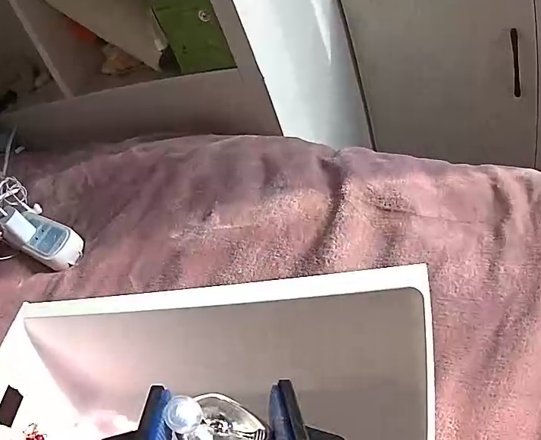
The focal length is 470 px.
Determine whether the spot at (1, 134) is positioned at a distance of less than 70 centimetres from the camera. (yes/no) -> No.
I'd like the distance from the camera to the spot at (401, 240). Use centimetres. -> 37.1 centimetres.
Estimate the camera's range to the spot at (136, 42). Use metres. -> 0.628 metres.
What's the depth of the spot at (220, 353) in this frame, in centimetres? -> 28.7 centimetres.
